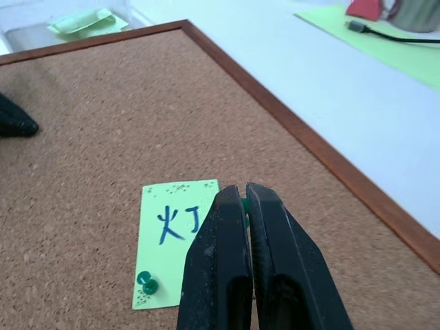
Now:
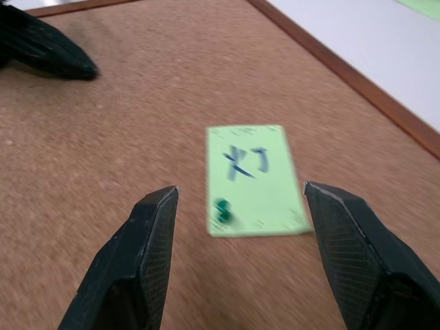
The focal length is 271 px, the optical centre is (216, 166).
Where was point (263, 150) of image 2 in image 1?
[195, 208]
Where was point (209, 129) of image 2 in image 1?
[143, 187]
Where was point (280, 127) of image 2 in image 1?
[215, 181]
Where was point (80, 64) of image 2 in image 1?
[18, 123]
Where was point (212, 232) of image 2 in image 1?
[134, 304]
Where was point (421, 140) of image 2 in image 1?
[352, 188]
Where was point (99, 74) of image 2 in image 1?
[39, 130]
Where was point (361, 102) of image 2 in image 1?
[298, 148]
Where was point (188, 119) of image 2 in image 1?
[124, 177]
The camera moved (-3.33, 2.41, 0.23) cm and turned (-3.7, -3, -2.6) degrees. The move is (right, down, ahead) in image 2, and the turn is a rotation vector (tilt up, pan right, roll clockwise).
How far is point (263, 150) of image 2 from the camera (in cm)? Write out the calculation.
In image 1: (195, 208)
Lens distortion: small
Corrected for the turn = (195, 208) rotated by (3.7, 3, 2.6) degrees = (208, 189)
Parallax in x = 208 - 263 = -55 px
Pixels from centre = 208 - 216 = -8 px
Depth = (focal length * move right - pixels from centre * move ahead) / parallax = (271 * (-3.33) - (-8) * 0.23) / (-55) = (-902.43 - (-1.84)) / (-55) = -900.59 / (-55) = 16.4 cm
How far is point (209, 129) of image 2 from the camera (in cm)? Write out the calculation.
In image 1: (143, 187)
Lens distortion: small
Corrected for the turn = (143, 187) rotated by (3.7, 3, 2.6) degrees = (158, 166)
Parallax in x = 158 - 209 = -51 px
Pixels from centre = 158 - 216 = -58 px
Depth = (focal length * move right - pixels from centre * move ahead) / parallax = (271 * (-3.33) - (-58) * 0.23) / (-51) = (-902.43 - (-13.34)) / (-51) = -889.09 / (-51) = 17.4 cm
